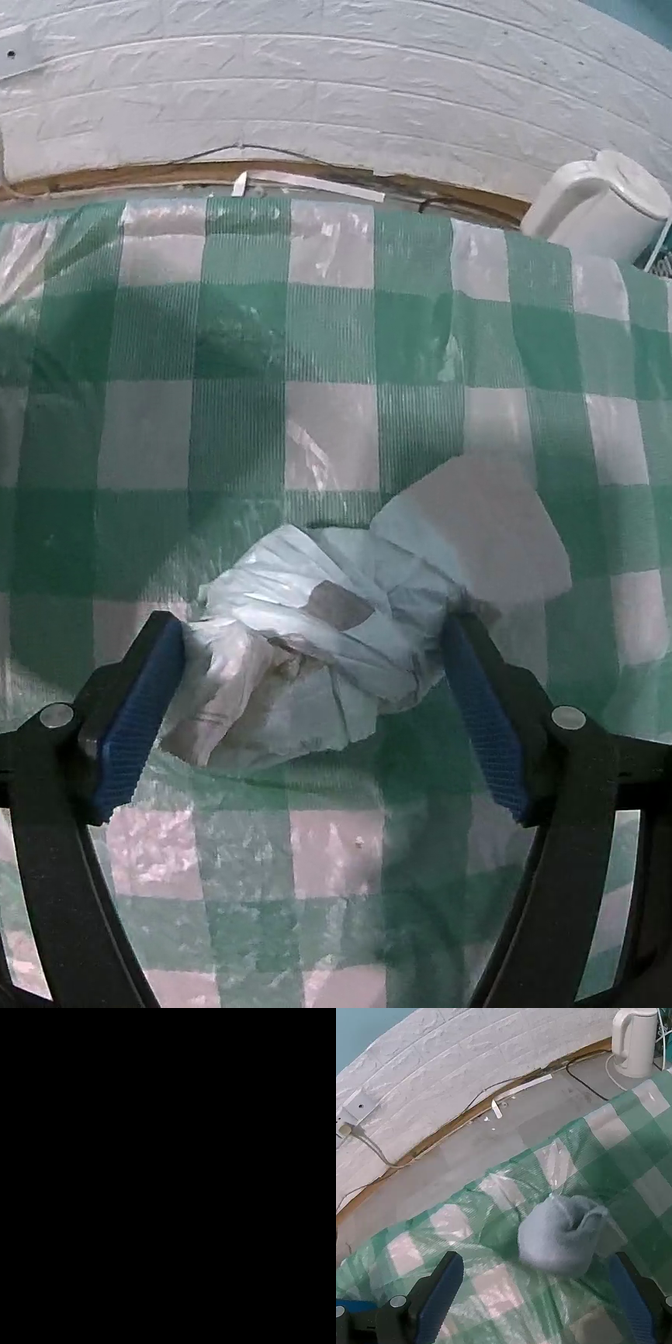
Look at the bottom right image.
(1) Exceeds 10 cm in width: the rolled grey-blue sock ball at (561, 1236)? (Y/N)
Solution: N
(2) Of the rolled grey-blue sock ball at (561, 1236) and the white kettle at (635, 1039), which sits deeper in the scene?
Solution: I think the white kettle.
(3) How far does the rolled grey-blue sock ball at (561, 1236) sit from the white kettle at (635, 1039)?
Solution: That's roughly 67.3 cm.
